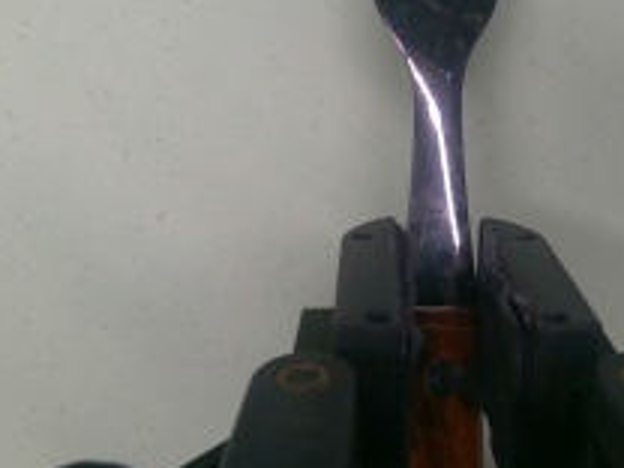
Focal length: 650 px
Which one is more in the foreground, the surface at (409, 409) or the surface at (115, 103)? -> the surface at (409, 409)
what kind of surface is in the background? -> a plain, pale surface
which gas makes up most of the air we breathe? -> nitrogen
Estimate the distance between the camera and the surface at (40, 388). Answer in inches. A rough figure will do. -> 6 inches
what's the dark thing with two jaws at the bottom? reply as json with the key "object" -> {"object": "gripper"}
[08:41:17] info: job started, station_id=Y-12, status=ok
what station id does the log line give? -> the station id is Y-12.
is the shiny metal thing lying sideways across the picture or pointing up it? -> pointing up it
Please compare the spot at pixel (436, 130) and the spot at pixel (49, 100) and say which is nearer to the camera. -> the spot at pixel (436, 130)
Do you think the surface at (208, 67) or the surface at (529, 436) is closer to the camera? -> the surface at (529, 436)
